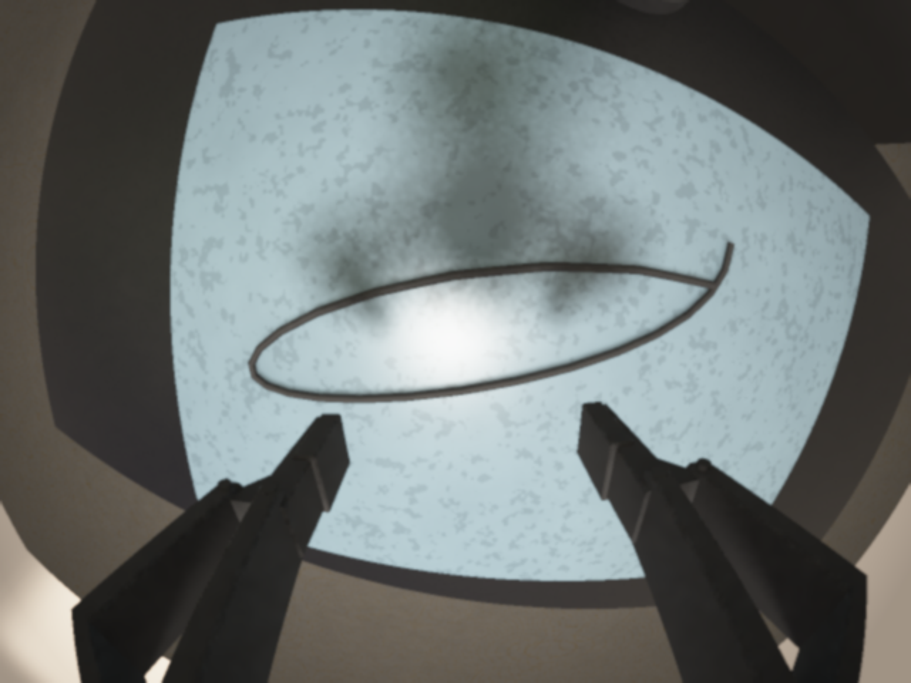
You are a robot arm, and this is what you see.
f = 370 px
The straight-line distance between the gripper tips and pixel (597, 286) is 13.5 centimeters.
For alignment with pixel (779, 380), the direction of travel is right.
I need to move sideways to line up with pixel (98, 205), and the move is 30.5 centimeters to the left.
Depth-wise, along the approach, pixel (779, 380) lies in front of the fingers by 9.5 centimeters.
